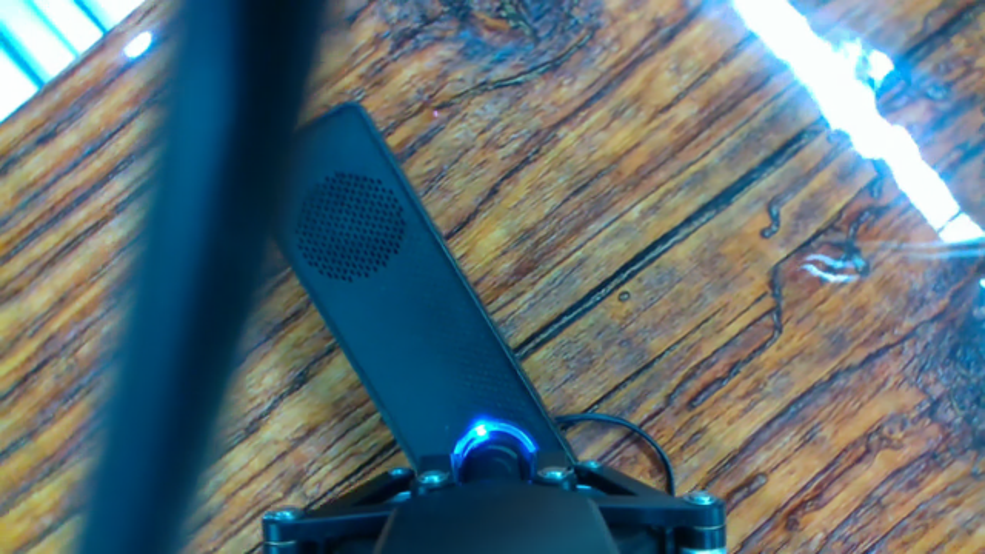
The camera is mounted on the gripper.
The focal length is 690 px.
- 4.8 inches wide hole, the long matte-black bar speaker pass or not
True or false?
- True.
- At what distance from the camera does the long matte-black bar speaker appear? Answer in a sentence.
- I'd say 11.2 inches.
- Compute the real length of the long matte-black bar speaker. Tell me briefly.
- Around 5.4 inches, longest side.
